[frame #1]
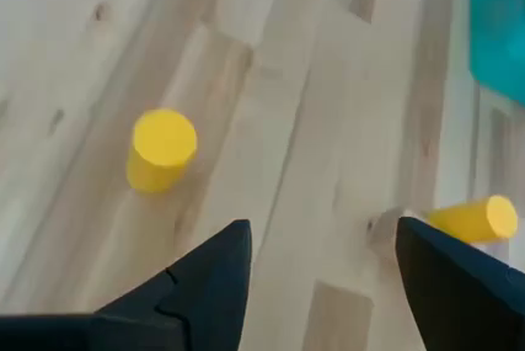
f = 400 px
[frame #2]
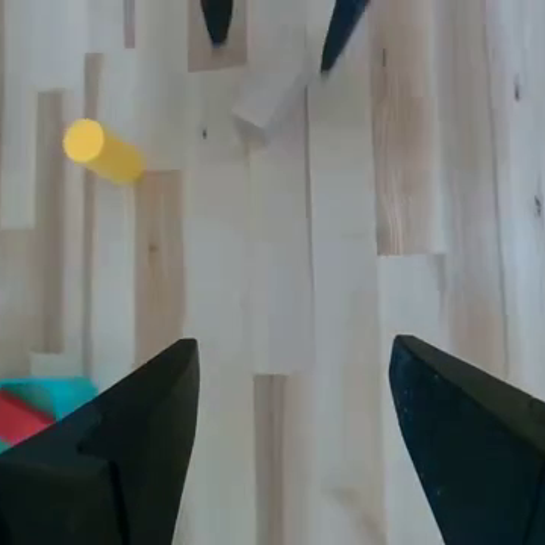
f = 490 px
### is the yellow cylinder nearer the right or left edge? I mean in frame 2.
Left

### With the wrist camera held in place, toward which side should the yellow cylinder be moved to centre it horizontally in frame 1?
Right

